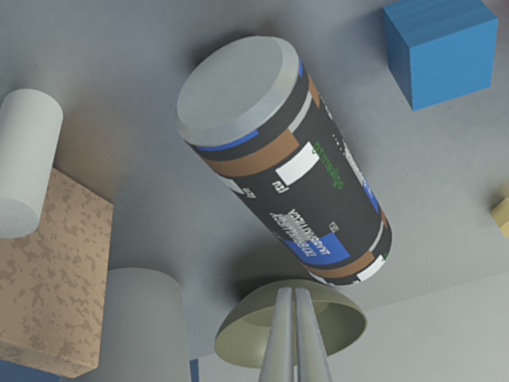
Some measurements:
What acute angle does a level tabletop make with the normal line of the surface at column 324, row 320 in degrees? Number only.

46

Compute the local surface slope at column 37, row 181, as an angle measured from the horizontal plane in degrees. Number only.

90

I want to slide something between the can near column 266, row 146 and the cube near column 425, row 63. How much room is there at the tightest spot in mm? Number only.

30

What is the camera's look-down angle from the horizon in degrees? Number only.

41

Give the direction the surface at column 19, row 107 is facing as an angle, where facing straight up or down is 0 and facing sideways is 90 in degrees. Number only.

90

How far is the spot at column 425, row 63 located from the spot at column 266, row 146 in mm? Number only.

67

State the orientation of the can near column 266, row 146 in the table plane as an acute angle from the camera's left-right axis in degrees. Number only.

62

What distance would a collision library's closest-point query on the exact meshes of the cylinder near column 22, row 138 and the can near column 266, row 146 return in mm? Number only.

51

